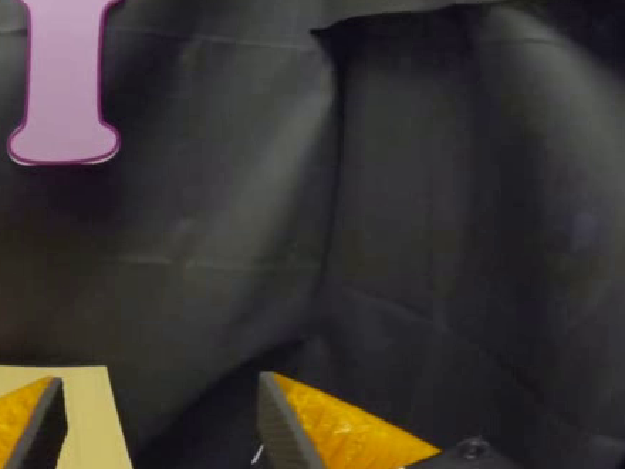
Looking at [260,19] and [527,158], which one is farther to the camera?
[260,19]

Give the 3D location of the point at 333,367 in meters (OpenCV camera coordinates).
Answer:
(0.052, 0.275, 0.847)

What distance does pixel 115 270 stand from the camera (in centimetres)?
69.4

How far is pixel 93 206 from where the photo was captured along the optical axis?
2.135 feet

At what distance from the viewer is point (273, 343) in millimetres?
872

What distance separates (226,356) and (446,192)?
501mm

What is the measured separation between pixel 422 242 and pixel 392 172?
0.135 m

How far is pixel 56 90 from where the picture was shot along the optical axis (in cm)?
56.9

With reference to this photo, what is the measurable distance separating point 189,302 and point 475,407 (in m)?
0.511

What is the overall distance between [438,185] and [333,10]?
0.394 meters

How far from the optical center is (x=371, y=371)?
783 millimetres

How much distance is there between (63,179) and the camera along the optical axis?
616mm

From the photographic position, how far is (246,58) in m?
0.729

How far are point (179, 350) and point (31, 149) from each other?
18.27 inches

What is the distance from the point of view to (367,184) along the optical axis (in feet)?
2.607

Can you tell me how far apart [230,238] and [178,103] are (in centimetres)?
26.7

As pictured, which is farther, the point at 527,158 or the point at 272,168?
the point at 272,168

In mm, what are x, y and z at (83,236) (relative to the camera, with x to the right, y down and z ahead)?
(-347, 4, 653)

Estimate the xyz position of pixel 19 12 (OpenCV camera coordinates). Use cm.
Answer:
(-40.1, -38.2, 51.5)

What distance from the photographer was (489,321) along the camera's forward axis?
0.621 metres

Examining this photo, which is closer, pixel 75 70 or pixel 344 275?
pixel 75 70
